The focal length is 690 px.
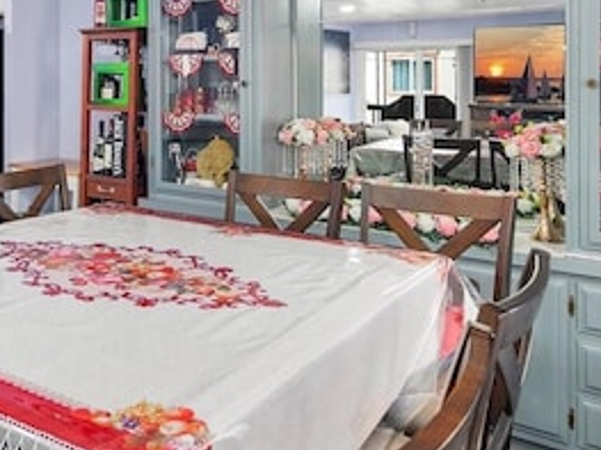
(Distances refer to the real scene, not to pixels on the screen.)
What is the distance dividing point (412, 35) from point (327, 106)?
130 cm

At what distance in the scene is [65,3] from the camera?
4.20m

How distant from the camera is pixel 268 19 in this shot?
3.20 metres

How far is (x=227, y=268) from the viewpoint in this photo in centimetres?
176

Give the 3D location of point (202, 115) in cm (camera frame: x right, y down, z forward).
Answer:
(-51, -56, 345)

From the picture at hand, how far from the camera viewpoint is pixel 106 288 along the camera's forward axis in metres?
1.52

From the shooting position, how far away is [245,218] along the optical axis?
326 centimetres

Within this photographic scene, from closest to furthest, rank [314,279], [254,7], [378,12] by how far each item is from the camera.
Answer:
[314,279], [254,7], [378,12]

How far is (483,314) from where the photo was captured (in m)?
1.08

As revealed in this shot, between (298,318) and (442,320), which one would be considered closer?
(298,318)

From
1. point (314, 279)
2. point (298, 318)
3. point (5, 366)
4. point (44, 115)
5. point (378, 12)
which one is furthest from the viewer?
point (378, 12)

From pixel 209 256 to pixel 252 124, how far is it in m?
1.47

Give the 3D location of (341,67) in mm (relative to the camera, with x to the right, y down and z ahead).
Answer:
(221, -924, 4053)

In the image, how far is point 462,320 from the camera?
1.97m

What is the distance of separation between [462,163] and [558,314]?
3.26 feet

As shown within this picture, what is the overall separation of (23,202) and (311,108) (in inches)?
71.1

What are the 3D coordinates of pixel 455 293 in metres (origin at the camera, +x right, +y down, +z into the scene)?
(0.39, 0.17, 1.99)

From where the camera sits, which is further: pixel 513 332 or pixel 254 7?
pixel 254 7

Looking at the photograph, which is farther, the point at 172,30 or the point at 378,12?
the point at 378,12

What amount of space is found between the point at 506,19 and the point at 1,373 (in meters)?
4.44

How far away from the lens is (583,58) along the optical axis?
8.50ft

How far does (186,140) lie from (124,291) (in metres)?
2.09

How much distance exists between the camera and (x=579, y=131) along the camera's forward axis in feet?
8.66
